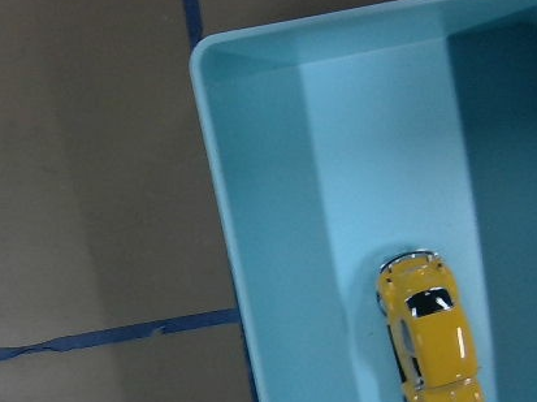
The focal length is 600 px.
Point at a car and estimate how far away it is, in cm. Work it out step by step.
Position in the image: (419, 298)
Edges: (393, 349), (470, 329)
Span in the image = √((470 - 393)² + (349 - 329)²) = 80 px
Actual span ≈ 4.7 cm
Distance = focal length · actual span / span in the image = 600 · 4.7 / 80 = 35.2 cm
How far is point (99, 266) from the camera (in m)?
0.40
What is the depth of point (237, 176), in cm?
38.8
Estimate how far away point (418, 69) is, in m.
0.39
